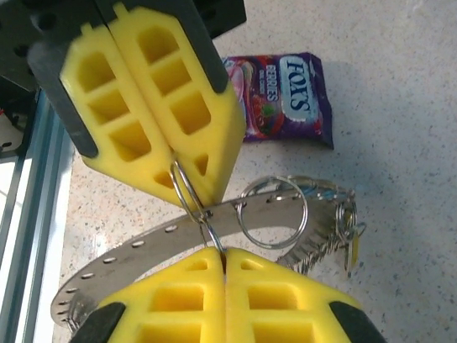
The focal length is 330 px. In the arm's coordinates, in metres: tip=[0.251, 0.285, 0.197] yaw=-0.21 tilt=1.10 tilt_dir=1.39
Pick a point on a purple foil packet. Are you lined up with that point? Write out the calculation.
Purple foil packet: pixel (281, 91)
Going straight down, the gripper lands at: (239, 341)
Error right in the picture: about 0.052 m
Error up in the picture: about 0.224 m
Picture right, in the arm's axes = (cos(yaw), sin(yaw)) = (cos(-0.21), sin(-0.21)) = (0.978, -0.208)
Picture up, in the arm's axes = (-sin(yaw), cos(yaw)) = (0.208, 0.978)
Move = error right * picture right + error up * picture up = 0.052 * (0.978, -0.208) + 0.224 * (0.208, 0.978) = (0.097, 0.208) m
New position = tip + move = (0.251, 0.285) + (0.097, 0.208) = (0.348, 0.493) m
Length of the move = sqrt(0.097^2 + 0.208^2) = 0.230 m
Lined up (within 0.02 m)? 0.230 >= 0.02, so no
